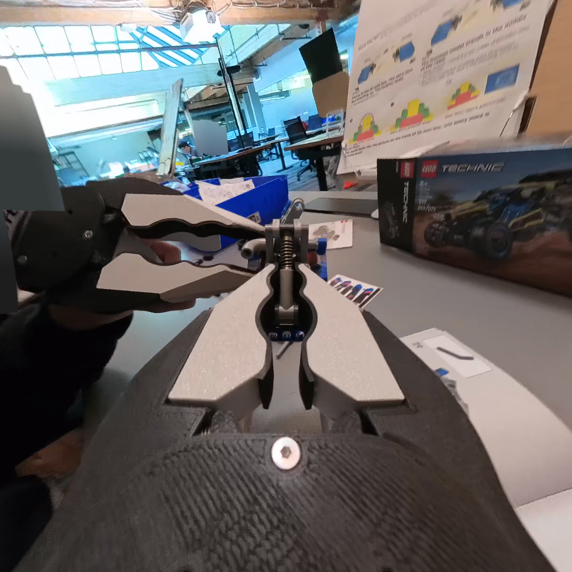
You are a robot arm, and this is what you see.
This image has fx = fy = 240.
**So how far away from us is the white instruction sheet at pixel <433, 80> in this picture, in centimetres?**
36.9

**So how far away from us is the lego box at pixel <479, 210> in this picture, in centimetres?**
27.0

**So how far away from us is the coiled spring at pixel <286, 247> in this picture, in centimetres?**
13.2

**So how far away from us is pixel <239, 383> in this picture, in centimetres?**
6.7

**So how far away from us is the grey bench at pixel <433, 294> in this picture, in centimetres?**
29.4

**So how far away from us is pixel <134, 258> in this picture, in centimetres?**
15.2

